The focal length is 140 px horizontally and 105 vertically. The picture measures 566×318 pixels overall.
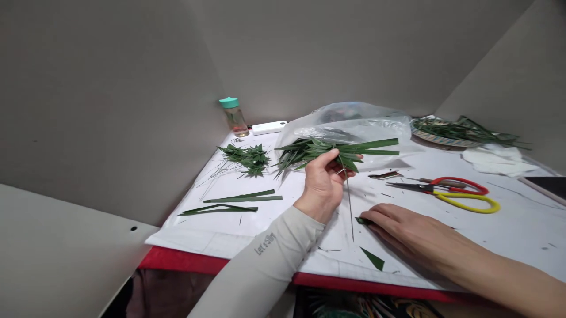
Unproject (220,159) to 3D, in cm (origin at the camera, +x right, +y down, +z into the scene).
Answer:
(-17.1, 0.1, 42.6)

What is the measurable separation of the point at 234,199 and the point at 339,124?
355mm

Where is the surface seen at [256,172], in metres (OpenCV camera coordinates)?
(-0.052, 0.047, 0.359)

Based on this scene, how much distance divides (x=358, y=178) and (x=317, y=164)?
19.0cm

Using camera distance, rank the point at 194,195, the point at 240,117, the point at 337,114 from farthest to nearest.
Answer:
1. the point at 240,117
2. the point at 337,114
3. the point at 194,195

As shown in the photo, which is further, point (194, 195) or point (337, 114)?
point (337, 114)

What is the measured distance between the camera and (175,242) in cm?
23.3

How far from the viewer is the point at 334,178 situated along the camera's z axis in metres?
0.241

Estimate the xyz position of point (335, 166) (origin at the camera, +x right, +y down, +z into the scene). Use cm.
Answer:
(10.7, 2.0, 25.0)

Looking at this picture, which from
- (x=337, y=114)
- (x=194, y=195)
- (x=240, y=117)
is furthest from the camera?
(x=240, y=117)

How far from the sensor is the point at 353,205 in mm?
273

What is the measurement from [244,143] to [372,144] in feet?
1.340

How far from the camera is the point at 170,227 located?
262mm

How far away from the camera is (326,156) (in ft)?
0.691

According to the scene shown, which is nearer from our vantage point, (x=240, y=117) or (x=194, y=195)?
(x=194, y=195)

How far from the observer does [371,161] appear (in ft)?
1.043

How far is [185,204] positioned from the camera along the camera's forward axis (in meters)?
0.306

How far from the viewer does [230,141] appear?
1.767 ft

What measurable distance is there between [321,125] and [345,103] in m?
0.182

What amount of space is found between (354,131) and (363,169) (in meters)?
0.125

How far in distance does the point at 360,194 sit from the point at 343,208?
0.061 metres

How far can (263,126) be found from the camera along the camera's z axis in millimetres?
567
